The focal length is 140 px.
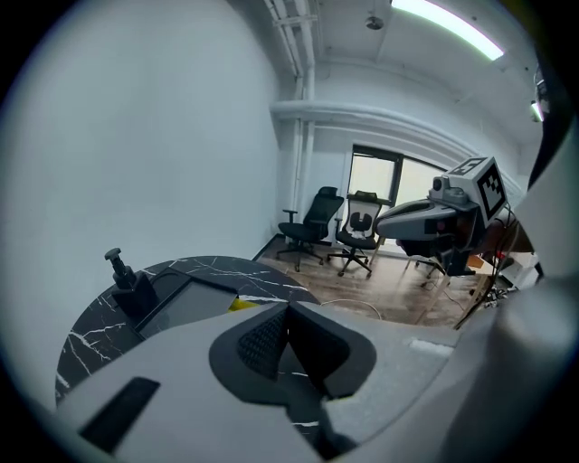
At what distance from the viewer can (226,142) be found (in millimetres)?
871

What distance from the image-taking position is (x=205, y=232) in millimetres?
849

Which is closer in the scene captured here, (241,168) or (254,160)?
(241,168)

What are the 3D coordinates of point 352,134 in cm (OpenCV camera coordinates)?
(97.7, -149.0, 169.9)

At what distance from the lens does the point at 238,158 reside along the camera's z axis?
1.058 metres

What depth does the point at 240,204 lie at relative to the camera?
1225 millimetres

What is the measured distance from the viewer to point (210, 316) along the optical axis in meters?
0.234

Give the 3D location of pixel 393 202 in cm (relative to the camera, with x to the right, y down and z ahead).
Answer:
(183.5, -52.0, 198.9)

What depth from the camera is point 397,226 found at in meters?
0.139

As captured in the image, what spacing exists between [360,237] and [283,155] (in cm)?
163.7

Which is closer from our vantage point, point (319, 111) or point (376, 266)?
point (319, 111)

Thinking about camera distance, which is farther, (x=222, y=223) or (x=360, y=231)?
(x=360, y=231)

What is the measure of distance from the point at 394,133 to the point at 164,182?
2.661m

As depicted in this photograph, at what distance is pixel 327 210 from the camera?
179.6 cm

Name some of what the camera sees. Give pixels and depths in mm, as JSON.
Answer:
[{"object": "box", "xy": [242, 305], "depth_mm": 307}]

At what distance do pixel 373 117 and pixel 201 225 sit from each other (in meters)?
2.158

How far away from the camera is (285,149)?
6.276ft

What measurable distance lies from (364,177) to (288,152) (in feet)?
4.324
